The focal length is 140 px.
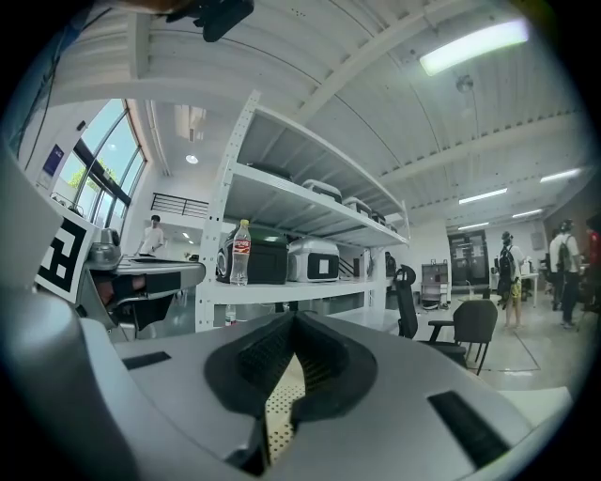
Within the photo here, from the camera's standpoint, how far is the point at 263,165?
70.8 cm

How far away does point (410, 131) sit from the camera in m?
1.325

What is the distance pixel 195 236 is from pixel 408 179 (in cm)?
733.0

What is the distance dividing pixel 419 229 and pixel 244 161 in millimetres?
5414

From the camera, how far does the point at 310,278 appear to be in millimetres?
751

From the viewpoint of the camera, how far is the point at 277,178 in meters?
0.530

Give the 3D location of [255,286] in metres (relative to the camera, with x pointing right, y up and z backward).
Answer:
(-0.151, -0.156, -0.495)

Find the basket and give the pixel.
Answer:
[278,405]

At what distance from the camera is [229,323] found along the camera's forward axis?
774 millimetres

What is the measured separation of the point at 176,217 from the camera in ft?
15.407

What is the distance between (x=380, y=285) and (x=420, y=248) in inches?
181.39

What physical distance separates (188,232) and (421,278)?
8.931m

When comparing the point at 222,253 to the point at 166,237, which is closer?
the point at 222,253

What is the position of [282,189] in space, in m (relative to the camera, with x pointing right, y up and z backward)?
(-0.060, 0.213, -0.537)

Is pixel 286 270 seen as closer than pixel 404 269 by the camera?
Yes

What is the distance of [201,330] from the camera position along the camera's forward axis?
320 millimetres

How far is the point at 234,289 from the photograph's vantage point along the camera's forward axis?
39.2 cm

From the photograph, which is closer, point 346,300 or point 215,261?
point 215,261
